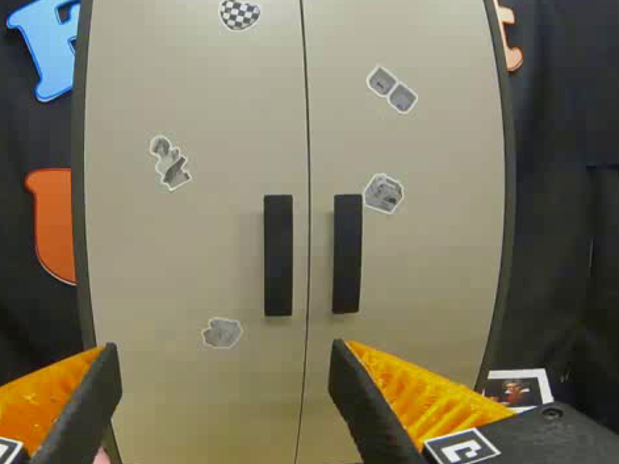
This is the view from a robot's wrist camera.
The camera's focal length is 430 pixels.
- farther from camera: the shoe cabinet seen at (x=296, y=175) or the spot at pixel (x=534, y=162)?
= spot at pixel (x=534, y=162)
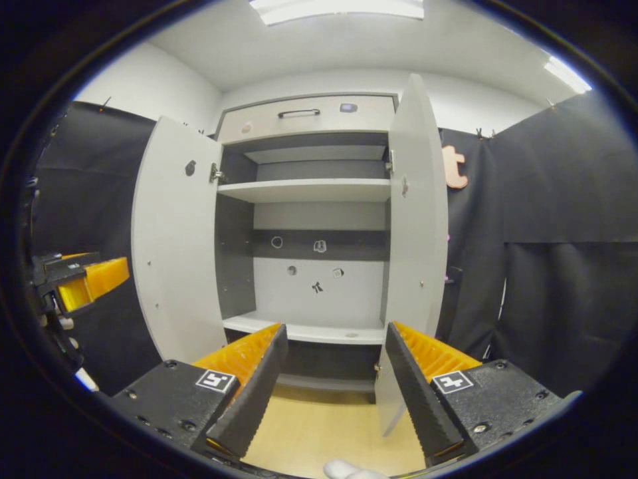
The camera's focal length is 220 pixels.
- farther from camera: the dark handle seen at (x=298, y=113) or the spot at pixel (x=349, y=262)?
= spot at pixel (x=349, y=262)
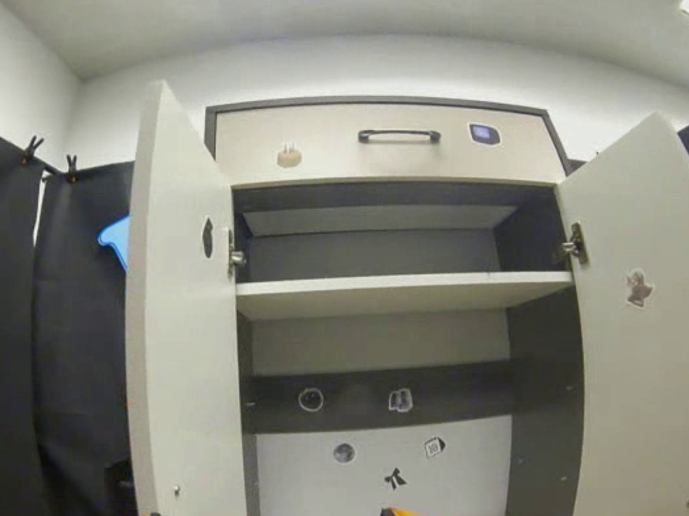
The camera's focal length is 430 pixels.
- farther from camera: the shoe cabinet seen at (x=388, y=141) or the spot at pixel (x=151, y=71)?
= spot at pixel (x=151, y=71)
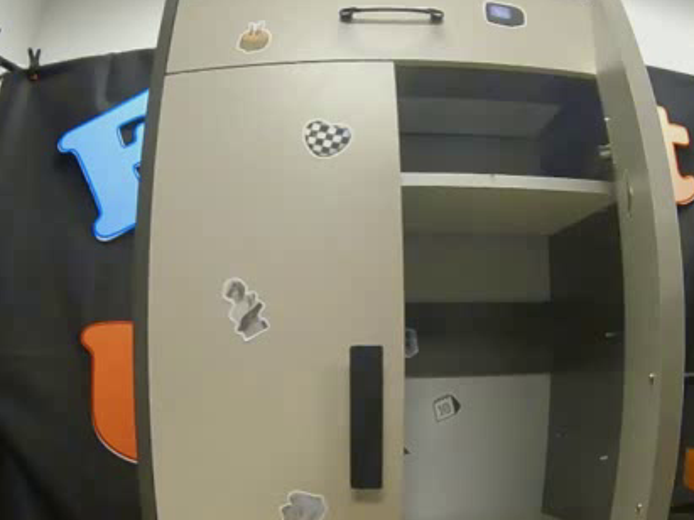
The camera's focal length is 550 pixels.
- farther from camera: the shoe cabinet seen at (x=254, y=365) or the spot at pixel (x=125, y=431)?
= spot at pixel (x=125, y=431)
